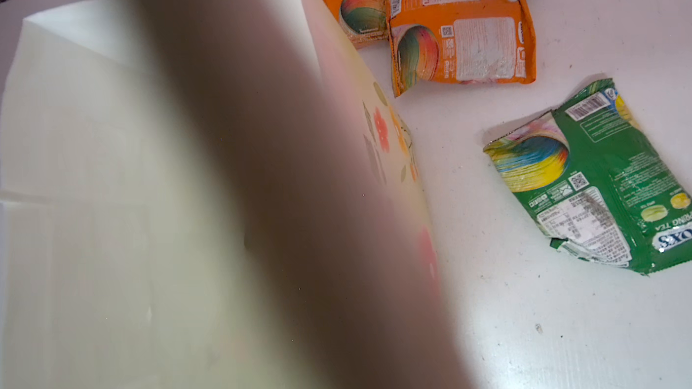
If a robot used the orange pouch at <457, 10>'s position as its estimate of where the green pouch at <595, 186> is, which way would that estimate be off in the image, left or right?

Left

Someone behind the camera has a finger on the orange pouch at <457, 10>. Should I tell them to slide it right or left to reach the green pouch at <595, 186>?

Right

